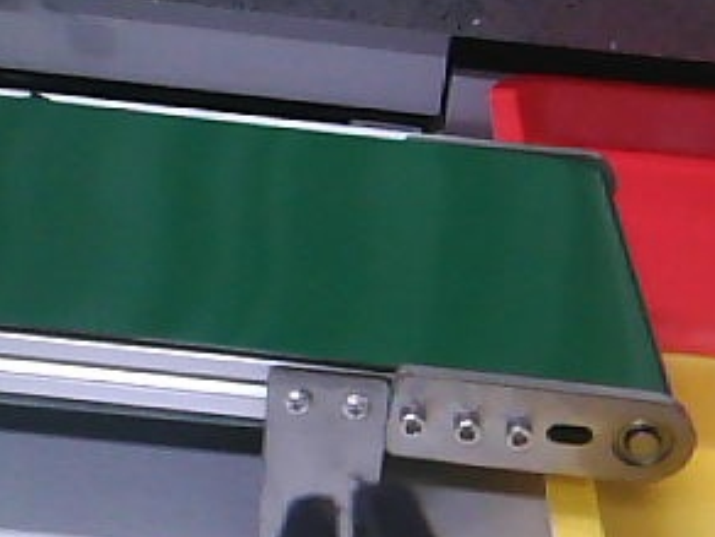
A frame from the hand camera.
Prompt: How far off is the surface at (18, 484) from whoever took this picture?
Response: 37.2 cm

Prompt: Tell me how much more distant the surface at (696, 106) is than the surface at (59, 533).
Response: 26.1 cm

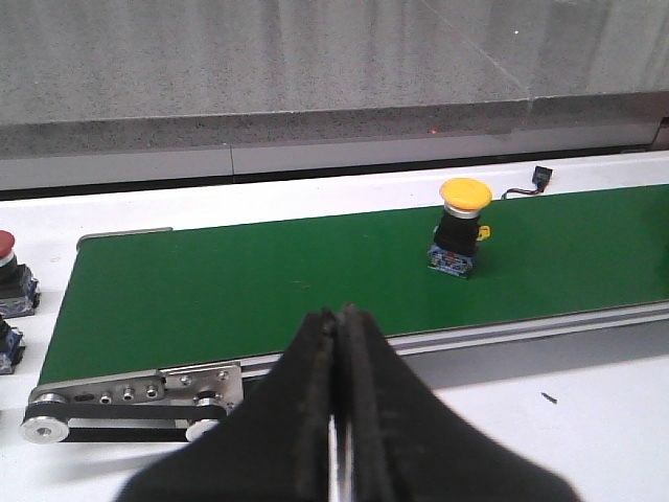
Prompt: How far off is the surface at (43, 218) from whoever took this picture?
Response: 57.3 cm

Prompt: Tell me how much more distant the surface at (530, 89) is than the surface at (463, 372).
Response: 22.9 cm

